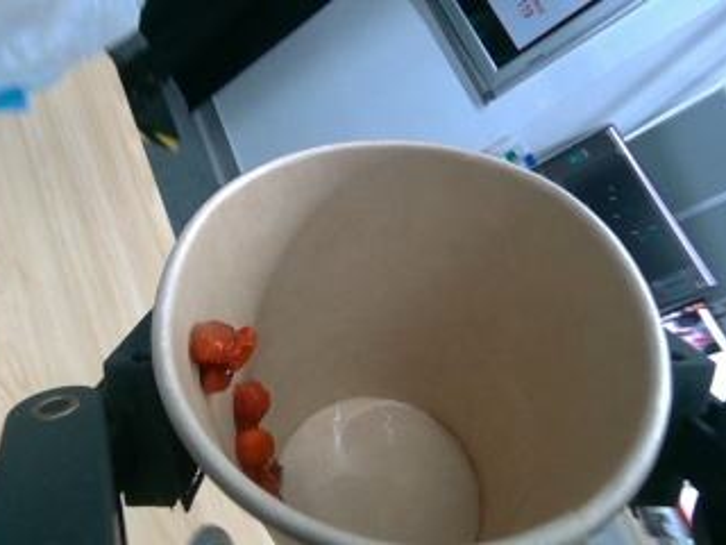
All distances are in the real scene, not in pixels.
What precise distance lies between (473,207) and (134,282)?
0.409m

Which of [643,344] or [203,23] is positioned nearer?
[643,344]

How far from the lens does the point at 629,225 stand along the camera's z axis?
1606 mm

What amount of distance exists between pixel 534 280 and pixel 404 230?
0.100 ft

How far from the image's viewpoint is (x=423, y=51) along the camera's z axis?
1453 mm

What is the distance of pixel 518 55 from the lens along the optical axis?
1.343 m

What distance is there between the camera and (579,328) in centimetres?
8.7

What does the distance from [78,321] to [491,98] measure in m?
1.269

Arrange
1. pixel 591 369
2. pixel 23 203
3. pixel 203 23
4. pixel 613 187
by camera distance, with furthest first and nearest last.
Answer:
pixel 613 187 > pixel 203 23 > pixel 23 203 > pixel 591 369

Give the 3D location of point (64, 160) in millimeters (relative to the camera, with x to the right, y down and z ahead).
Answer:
(-272, -103, 435)

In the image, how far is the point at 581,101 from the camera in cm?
138.3

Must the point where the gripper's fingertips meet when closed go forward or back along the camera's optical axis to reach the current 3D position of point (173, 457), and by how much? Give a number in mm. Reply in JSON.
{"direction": "back", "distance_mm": 39}

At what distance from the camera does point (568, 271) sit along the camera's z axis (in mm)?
89

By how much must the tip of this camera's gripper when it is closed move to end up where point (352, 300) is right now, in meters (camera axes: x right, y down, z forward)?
(-0.007, 0.001, 0.015)

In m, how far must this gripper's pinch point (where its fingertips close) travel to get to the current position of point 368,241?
0.014

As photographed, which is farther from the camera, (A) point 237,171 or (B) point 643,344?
(A) point 237,171

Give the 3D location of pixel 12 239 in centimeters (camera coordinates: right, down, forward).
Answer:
(-26.5, -2.5, 35.8)

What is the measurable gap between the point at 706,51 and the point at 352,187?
1728 millimetres

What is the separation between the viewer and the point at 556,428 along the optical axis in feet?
0.293

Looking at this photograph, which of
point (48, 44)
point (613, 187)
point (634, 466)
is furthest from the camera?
point (613, 187)

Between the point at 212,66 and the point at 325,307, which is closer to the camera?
the point at 325,307

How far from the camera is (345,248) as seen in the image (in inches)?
4.49

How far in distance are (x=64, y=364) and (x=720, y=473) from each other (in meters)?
0.387

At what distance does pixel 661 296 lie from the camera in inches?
60.86

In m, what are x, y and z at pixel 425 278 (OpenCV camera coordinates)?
(0.015, 0.001, 0.121)

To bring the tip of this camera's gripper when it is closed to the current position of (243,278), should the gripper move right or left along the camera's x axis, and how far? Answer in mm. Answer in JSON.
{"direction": "left", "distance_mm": 27}
